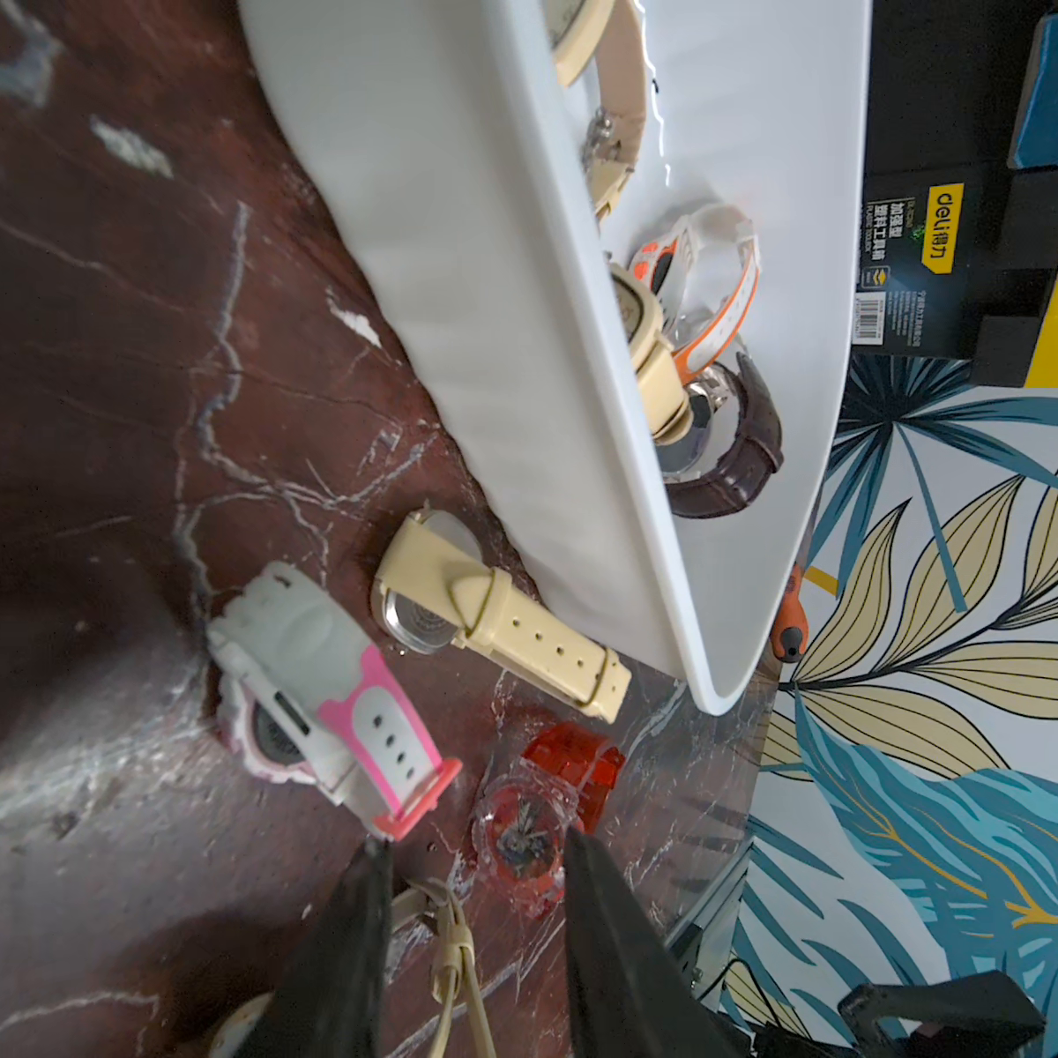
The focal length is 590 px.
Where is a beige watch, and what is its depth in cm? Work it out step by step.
Position in the image: (471, 607)
Edges: (389, 547), (590, 716)
Span in pixels = sqrt((590 - 389)^2 + (716 - 547)^2) = 263 px
Real span ≈ 6.7 cm
Distance = focal length * real span / span in pixels = 590 * 6.7 / 263 = 15.0 cm
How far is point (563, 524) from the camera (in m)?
0.144
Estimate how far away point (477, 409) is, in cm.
13.2
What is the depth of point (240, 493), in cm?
11.7
